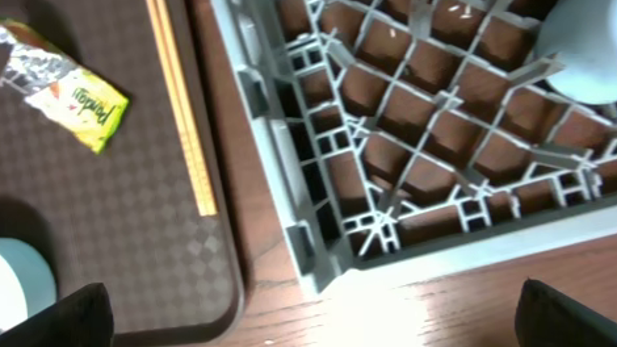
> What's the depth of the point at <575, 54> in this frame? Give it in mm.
226 mm
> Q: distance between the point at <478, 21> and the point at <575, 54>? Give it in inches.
3.5 in
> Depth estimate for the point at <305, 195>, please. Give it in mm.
276 mm
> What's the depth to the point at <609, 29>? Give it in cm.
19.5 cm
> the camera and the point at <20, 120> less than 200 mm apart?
No
